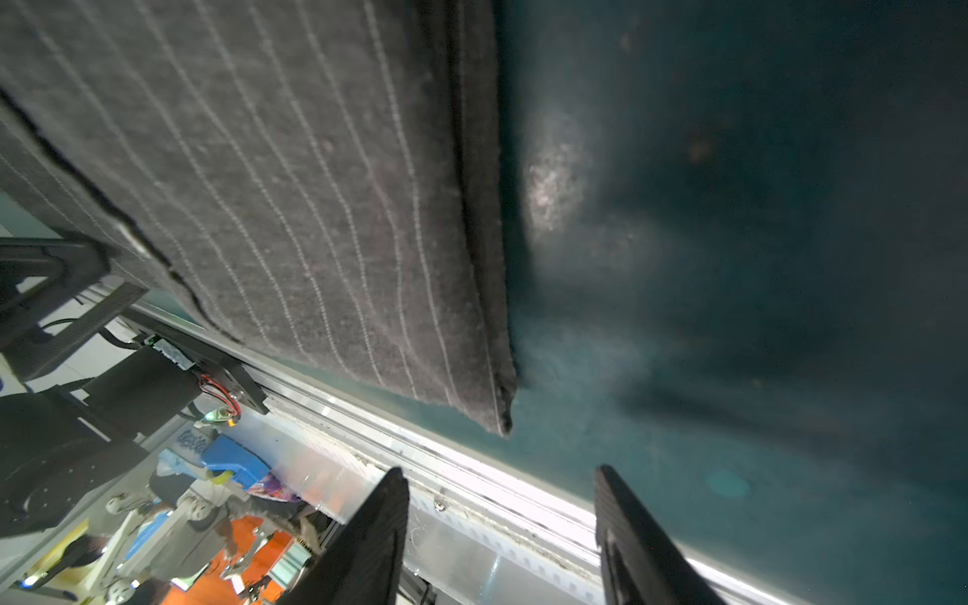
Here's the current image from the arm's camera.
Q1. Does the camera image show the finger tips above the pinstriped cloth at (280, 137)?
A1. no

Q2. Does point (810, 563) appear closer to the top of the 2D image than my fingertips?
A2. no

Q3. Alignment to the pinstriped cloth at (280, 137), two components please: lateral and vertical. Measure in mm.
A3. left: 40, up: 83

